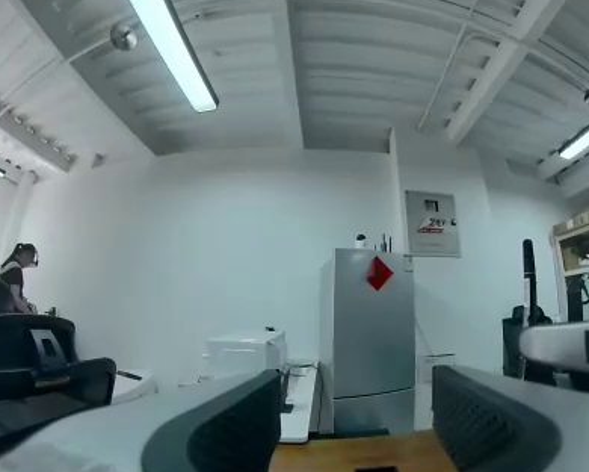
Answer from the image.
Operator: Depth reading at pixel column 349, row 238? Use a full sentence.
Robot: From where the picture was taken, pixel column 349, row 238 is about 1.85 m away.
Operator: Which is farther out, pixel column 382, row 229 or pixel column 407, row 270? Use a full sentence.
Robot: From the camera's viewpoint, the farther of pixel column 382, row 229 and pixel column 407, row 270 is pixel column 382, row 229.
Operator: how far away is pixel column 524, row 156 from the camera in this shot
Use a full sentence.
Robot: The camera is separated from pixel column 524, row 156 by 1.74 m.
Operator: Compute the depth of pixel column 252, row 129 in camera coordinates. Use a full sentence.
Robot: The distance from the camera to pixel column 252, row 129 comes out to 2.28 m.
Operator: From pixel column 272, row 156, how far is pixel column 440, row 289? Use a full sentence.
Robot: In the real scene, pixel column 272, row 156 and pixel column 440, row 289 are separated by 1.92 m, point to point.
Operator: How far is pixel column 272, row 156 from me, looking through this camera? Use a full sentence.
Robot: In camera coordinates, pixel column 272, row 156 has a depth of 2.22 m.
